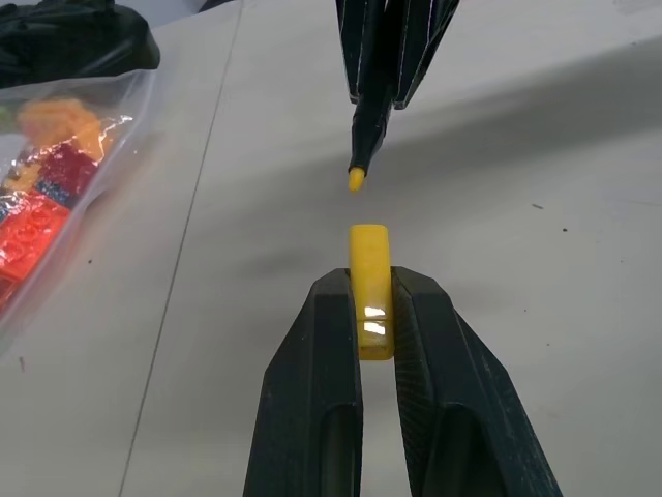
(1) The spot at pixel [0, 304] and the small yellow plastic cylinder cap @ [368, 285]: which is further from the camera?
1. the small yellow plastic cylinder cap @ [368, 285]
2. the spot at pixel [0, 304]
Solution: 2
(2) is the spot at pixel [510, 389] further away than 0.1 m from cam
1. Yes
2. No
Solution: 2
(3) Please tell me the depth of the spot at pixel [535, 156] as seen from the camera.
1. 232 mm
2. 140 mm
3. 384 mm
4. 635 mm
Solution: 1
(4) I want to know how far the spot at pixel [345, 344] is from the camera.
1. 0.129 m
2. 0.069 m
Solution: 2
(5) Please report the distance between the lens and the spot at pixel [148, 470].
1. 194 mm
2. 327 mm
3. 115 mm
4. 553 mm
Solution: 1
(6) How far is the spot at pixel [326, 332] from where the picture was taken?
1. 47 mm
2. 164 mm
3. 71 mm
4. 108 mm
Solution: 3
